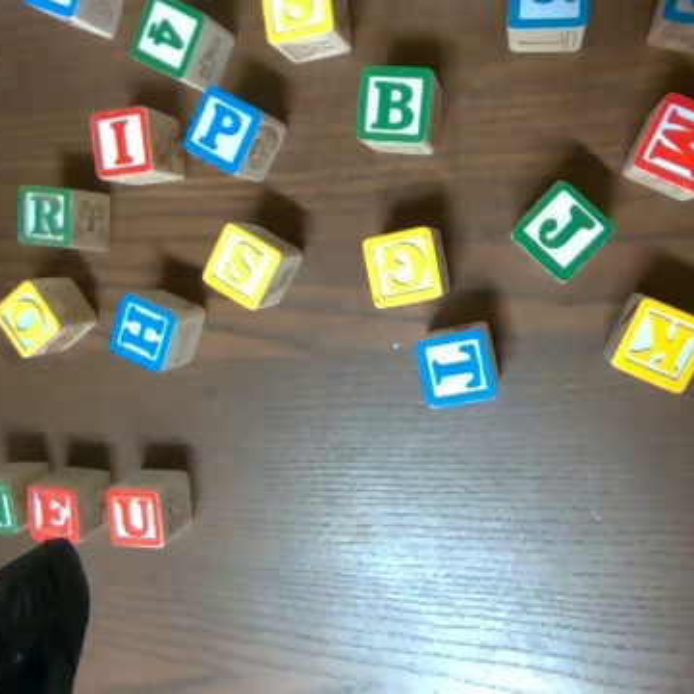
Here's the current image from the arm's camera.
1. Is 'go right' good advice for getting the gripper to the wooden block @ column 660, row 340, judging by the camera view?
yes
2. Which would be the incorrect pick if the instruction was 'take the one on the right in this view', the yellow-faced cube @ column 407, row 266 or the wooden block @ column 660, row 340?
the yellow-faced cube
